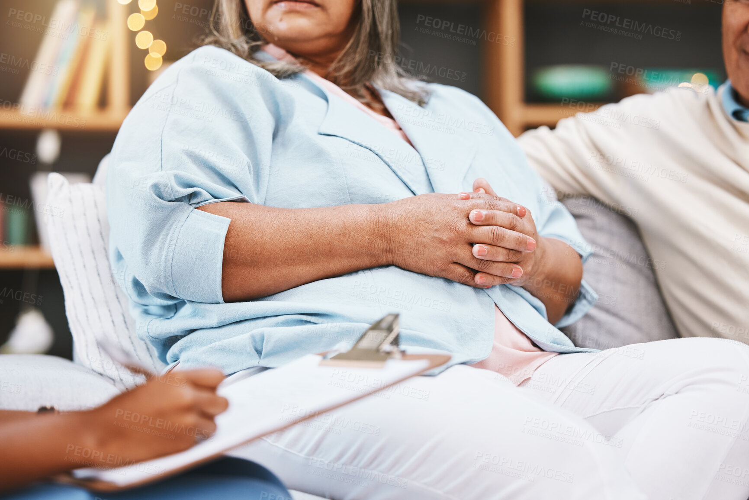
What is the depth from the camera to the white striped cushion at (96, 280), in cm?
172.5
